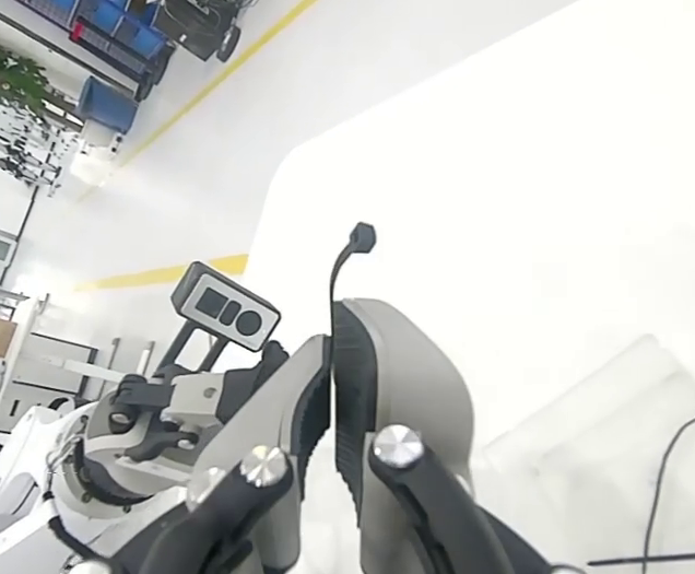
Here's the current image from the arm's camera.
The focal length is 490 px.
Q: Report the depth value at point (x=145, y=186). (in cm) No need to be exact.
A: 398cm
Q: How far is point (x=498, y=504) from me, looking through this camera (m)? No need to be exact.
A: 0.25m
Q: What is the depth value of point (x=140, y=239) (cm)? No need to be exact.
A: 360cm
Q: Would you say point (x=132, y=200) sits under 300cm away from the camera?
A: no
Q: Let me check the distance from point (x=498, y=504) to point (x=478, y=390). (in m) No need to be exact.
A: 0.07m
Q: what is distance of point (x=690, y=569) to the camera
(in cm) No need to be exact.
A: 19cm
